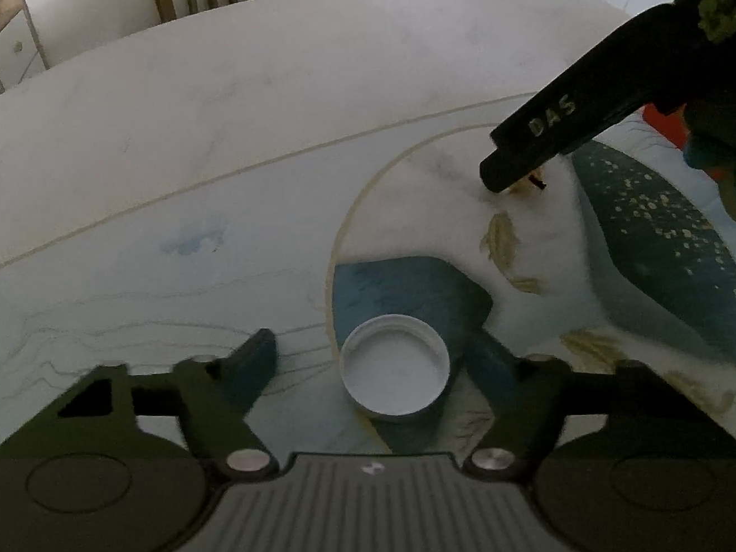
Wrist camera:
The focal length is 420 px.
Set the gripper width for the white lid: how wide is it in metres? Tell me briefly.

0.040 meters wide.

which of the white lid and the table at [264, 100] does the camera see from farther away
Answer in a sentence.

The table is further.

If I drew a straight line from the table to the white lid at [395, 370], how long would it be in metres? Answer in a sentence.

It comes to 0.209 meters.

